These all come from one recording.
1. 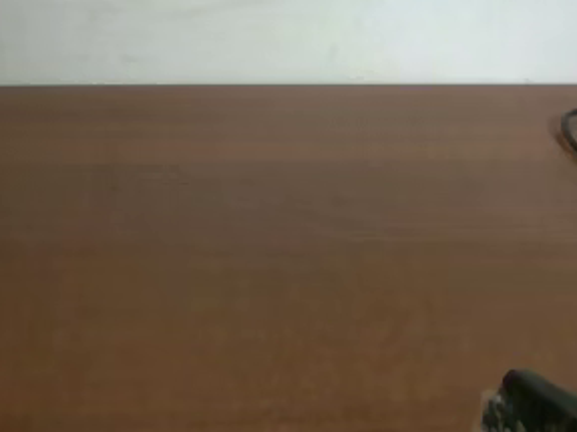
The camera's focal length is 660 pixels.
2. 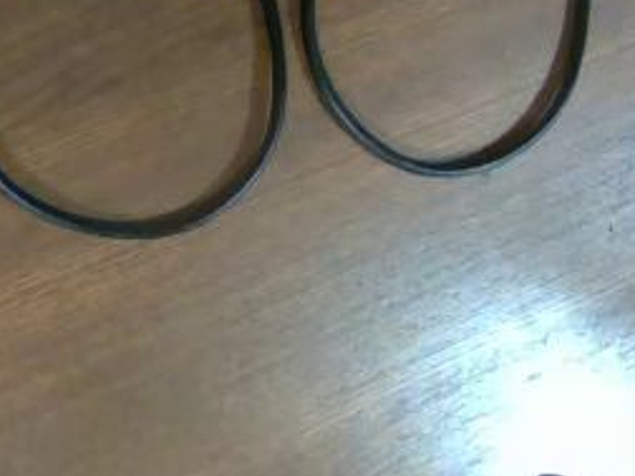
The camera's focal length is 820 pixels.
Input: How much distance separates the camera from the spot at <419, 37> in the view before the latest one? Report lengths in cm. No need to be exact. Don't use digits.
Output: sixty-two centimetres
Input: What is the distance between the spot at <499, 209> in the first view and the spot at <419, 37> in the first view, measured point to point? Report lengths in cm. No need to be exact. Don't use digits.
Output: twenty-two centimetres
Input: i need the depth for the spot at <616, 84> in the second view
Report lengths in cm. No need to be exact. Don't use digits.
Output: forty centimetres
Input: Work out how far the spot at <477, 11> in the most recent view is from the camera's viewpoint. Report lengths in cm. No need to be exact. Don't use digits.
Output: thirty-seven centimetres
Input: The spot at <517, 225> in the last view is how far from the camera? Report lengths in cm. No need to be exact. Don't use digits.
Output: thirty-nine centimetres
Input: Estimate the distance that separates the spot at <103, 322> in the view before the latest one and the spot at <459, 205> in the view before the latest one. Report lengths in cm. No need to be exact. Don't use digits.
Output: twenty-six centimetres
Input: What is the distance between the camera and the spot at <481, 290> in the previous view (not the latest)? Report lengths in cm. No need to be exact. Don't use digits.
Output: forty centimetres
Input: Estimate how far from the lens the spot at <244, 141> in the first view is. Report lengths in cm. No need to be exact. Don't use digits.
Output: fifty-three centimetres
